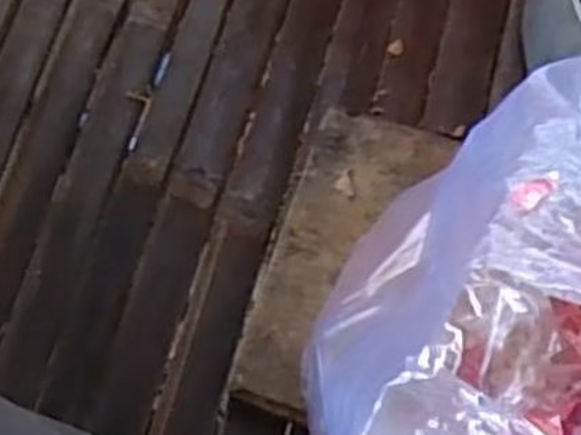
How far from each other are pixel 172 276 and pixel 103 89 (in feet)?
0.36

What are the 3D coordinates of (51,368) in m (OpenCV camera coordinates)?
(-0.114, 0.072, 0.414)

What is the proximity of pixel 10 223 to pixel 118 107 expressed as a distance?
0.08 m

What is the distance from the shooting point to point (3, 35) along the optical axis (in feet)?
1.56

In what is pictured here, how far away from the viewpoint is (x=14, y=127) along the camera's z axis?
458 millimetres

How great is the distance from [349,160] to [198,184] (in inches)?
2.96

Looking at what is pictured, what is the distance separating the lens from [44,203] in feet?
1.46

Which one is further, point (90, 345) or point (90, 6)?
point (90, 6)

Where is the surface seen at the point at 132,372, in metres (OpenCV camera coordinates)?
(-0.075, 0.074, 0.418)

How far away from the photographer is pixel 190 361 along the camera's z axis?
42.2cm

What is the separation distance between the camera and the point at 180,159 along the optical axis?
17.95 inches

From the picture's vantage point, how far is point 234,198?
1.474 feet

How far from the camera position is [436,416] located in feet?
0.75

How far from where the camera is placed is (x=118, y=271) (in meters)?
0.43

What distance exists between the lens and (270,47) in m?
0.48

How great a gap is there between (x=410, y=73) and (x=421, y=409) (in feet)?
0.93

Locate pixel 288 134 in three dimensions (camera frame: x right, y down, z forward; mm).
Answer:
(-2, -42, 467)

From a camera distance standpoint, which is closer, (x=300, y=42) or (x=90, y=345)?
(x=90, y=345)

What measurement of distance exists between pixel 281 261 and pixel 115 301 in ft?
0.28

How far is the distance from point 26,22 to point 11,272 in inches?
5.67
